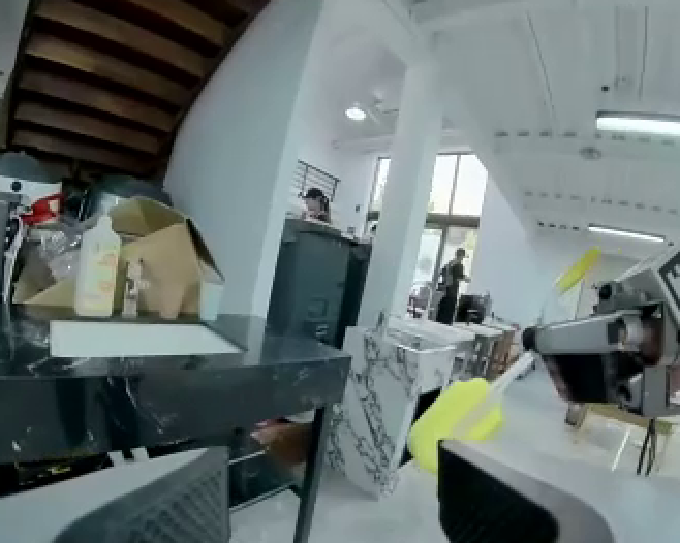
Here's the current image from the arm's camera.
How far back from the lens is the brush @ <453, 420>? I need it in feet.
around 0.8 feet
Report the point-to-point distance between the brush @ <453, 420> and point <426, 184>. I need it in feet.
around 6.6 feet
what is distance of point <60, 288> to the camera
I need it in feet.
around 2.3 feet
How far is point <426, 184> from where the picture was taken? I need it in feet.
around 6.7 feet
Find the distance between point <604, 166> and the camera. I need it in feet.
around 9.7 feet
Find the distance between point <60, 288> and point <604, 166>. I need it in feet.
around 15.2 feet
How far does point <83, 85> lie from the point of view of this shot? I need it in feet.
around 5.6 feet
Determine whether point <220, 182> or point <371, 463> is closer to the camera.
point <371, 463>
